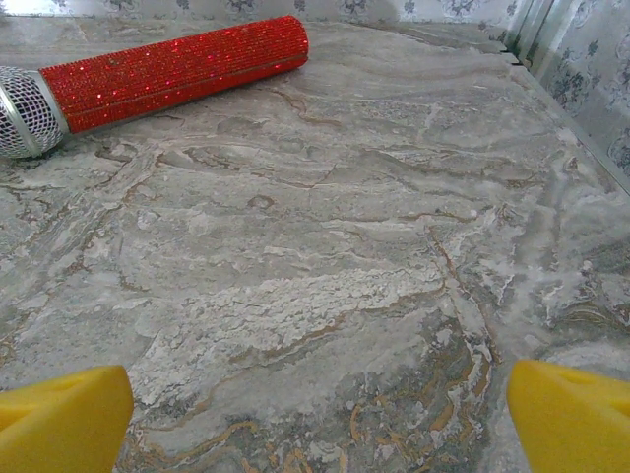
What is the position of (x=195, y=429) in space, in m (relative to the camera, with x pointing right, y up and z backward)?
(-0.045, -0.072, -0.143)

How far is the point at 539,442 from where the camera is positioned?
0.082m

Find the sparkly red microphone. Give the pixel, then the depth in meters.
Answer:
[166,70], 0.252 meters

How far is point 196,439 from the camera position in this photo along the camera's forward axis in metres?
0.140

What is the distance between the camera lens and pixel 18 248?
191 mm

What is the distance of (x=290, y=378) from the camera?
0.515 feet

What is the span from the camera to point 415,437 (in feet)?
0.477

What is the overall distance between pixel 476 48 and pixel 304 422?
0.385 metres

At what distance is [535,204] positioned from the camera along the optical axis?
234 mm

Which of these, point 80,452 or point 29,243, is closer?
point 80,452

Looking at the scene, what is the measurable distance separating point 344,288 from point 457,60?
0.283 meters

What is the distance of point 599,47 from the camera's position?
0.351 metres

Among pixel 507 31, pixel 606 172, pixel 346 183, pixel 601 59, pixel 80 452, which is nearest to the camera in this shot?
pixel 80 452

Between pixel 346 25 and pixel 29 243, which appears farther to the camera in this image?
pixel 346 25

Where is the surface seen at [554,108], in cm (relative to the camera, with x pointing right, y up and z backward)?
(19.5, 10.5, -31.2)

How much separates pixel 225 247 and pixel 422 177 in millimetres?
130

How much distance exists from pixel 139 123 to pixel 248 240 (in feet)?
0.435

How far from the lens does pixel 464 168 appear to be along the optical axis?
253 mm
